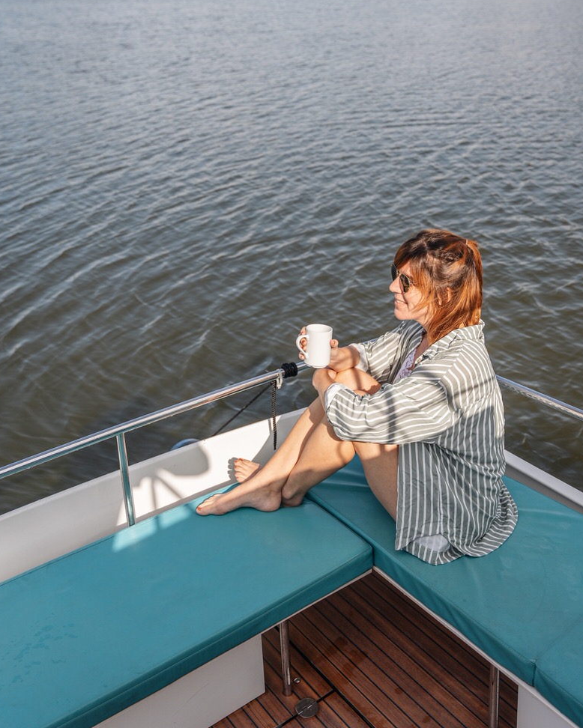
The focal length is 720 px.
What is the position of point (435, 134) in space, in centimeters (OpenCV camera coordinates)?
(247, -394, 1234)

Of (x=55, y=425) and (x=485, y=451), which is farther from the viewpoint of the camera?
(x=55, y=425)

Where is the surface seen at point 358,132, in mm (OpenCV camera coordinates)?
(1162, -4019, 12446)

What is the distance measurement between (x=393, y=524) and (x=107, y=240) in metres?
6.95

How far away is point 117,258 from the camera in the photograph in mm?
8456

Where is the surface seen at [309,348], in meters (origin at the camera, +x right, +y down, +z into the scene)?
(0.07, -0.06, 2.66)

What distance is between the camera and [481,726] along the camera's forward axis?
2603 mm

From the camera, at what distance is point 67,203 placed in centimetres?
972

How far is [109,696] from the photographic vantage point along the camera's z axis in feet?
6.98

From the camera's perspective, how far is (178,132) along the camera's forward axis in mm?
12219

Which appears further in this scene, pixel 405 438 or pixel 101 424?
pixel 101 424

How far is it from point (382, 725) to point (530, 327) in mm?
5305

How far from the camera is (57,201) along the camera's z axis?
32.1ft

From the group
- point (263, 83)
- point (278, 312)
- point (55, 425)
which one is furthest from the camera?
point (263, 83)

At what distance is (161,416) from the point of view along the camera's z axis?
285 cm

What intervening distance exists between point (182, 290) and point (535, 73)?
1285cm

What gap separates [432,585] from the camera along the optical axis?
246 cm

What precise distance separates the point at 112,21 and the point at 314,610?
27.6 meters

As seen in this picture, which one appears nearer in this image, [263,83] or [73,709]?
[73,709]

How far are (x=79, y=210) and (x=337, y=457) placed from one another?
7740mm

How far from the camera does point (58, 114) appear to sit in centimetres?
1320

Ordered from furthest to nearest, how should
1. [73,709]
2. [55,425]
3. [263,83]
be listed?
[263,83] > [55,425] > [73,709]

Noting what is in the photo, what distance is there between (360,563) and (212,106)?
12.6 m
